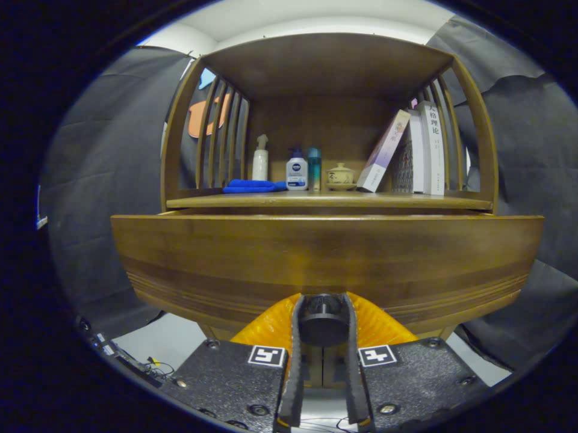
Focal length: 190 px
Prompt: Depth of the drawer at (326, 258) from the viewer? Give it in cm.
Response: 15.0

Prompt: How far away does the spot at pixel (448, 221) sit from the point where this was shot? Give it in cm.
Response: 12.4

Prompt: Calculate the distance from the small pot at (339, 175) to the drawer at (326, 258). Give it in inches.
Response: 14.6

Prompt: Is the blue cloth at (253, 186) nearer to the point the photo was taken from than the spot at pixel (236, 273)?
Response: no

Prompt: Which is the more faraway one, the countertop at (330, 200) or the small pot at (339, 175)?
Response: small pot

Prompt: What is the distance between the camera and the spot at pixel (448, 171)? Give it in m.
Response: 0.298

